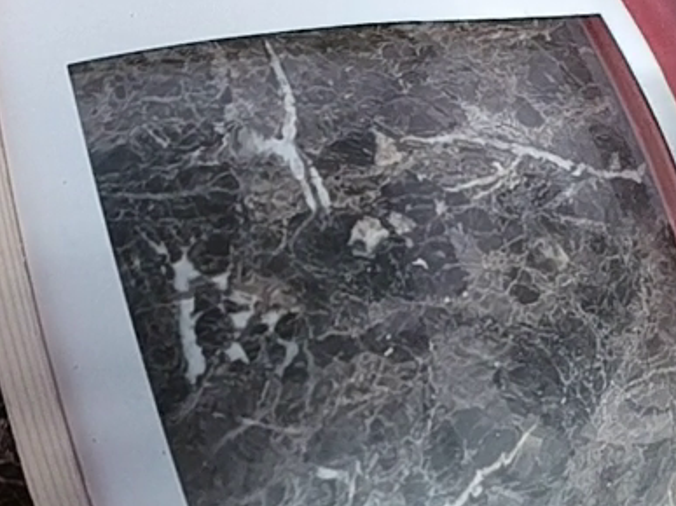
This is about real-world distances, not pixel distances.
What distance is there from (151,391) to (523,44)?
0.776 feet

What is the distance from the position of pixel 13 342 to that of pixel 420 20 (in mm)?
212

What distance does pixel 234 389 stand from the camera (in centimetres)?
17.7

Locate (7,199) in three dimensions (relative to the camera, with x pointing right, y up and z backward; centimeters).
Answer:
(-9.0, 1.6, -14.7)

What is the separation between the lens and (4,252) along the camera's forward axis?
14.3cm

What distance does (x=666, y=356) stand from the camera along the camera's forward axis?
0.262 m

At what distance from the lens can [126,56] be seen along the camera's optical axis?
0.636 ft

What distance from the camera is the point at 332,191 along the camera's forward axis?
0.210m

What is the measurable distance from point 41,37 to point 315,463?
0.170m

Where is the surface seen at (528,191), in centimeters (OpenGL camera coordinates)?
(8.2, 2.7, -25.0)

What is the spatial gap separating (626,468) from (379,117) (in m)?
0.183

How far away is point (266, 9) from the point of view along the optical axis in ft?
0.727

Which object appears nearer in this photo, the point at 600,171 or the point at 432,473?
the point at 432,473

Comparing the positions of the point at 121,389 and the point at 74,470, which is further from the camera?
the point at 121,389

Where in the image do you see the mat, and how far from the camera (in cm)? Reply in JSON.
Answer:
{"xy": [67, 241], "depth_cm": 16.7}

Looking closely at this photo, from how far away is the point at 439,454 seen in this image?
7.82 inches

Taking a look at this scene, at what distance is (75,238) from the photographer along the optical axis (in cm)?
16.9

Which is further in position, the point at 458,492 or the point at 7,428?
the point at 458,492
